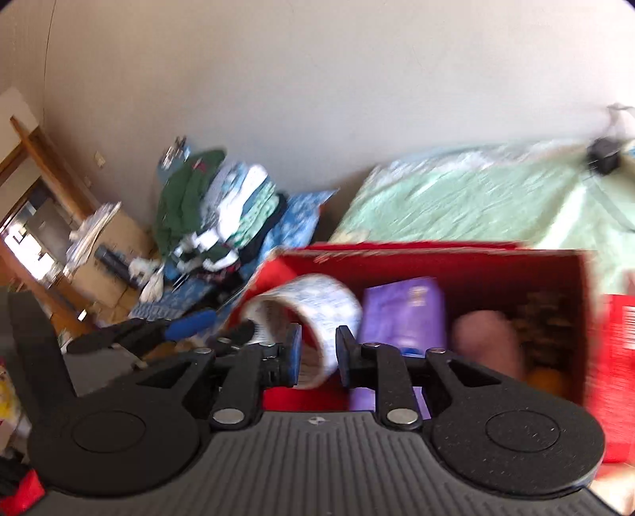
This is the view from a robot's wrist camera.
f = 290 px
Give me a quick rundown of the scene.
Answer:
An indoor room seen at a tilt, with a red open-topped box in front holding a roll with a patterned outside, a purple packet and a few other items. Behind it there's a pile of clothes against a pale wall, a surface with a light green cover on the right, and a wooden door frame on the left.
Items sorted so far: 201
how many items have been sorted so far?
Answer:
201 items
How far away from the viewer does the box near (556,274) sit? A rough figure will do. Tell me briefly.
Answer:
15 cm or so.
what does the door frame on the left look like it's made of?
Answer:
Wood, by the look of it
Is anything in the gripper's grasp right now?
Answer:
No, the jaws are open with nothing held between them.
